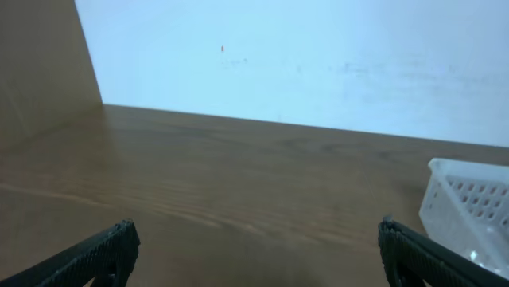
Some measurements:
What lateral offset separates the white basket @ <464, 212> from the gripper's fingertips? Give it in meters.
That's 0.220 m right.
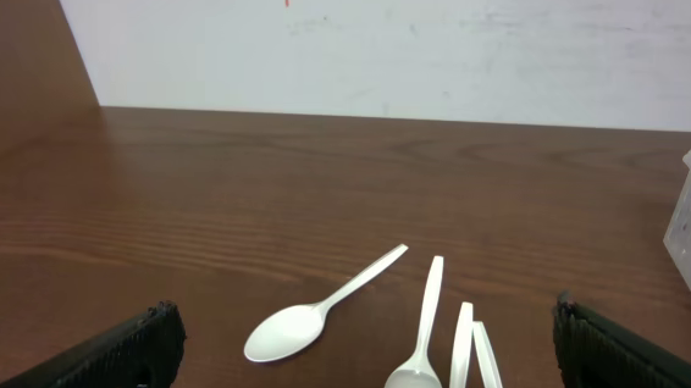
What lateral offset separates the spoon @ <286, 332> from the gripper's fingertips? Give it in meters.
That's 0.053 m left.
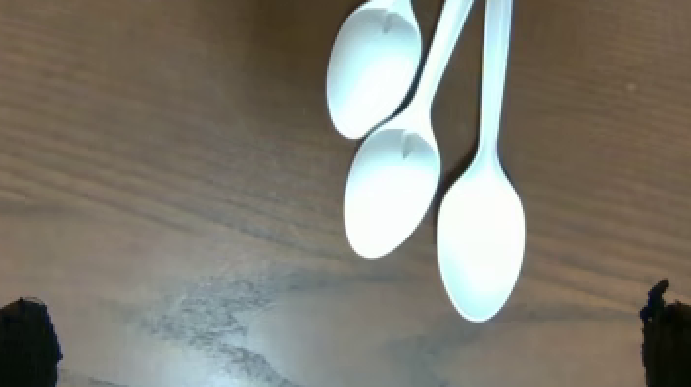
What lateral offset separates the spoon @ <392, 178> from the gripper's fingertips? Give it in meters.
That's 0.022 m right.
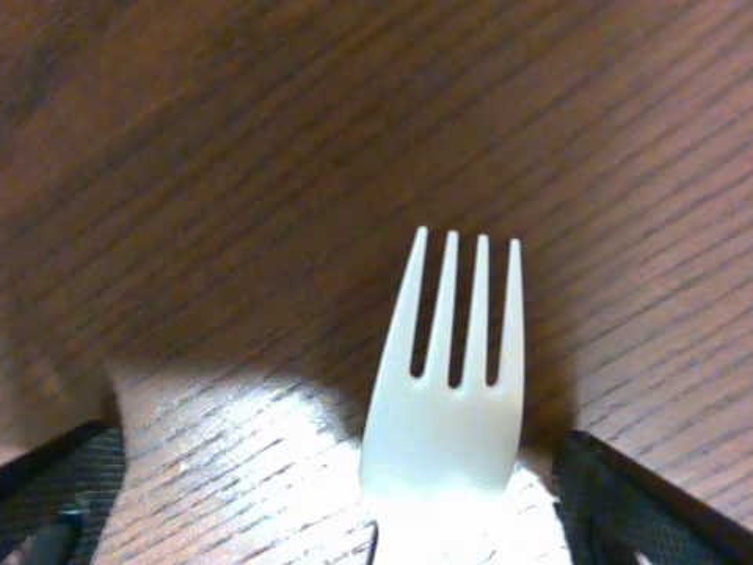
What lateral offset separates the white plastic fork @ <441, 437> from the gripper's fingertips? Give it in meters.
That's 0.019 m right.
